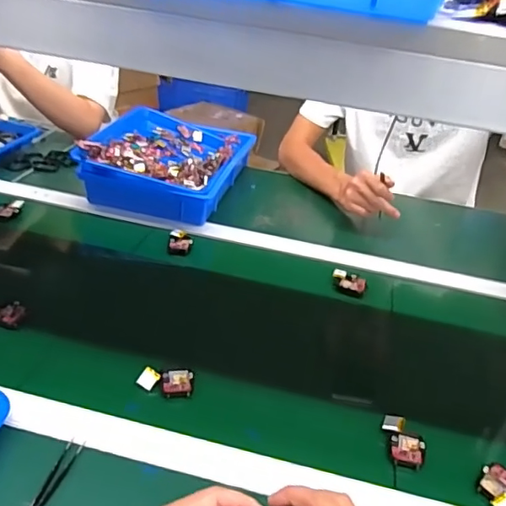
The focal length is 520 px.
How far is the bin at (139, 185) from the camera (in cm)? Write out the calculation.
Endpoints: (76, 146), (231, 185)
Real size ≈ 31.8 cm
Apparent size = √((231 - 76)² + (185 - 146)²) = 160 px
Depth = focal length × real size / apparent size = 520 × 31.8 / 160 = 103.3 cm
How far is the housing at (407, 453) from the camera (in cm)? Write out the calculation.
Endpoints: (388, 451), (426, 451)
Real size ≈ 4.0 cm
Apparent size = 426 - 388 = 38 px
Depth = focal length × real size / apparent size = 520 × 4.0 / 38 = 54.7 cm
